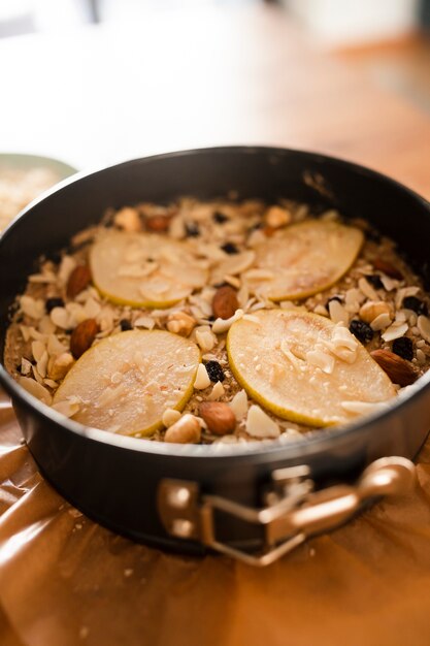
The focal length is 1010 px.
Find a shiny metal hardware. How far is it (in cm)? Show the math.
Pixel: (279, 507)
Edge pixels: (164, 525), (411, 484)
Apparent size = √((411 - 164)² + (525 - 484)²) = 250 px
True size ≈ 8.6 cm
Distance = focal length · true size / apparent size = 1010 · 8.6 / 250 = 34.7 cm
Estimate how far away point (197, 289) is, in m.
0.48
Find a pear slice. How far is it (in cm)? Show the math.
Pixel: (305, 366)
Edge pixels: (227, 337), (390, 397)
Apparent size = √((390 - 227)² + (397 - 337)²) = 174 px
True size ≈ 7.3 cm
Distance = focal length · true size / apparent size = 1010 · 7.3 / 174 = 42.4 cm
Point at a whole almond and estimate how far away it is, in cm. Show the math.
Pixel: (395, 366)
Edge pixels: (373, 350), (414, 381)
Apparent size = √((414 - 373)² + (381 - 350)²) = 51 px
True size ≈ 2.1 cm
Distance = focal length · true size / apparent size = 1010 · 2.1 / 51 = 41.6 cm
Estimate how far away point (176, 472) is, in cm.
34.3
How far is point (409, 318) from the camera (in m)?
0.45
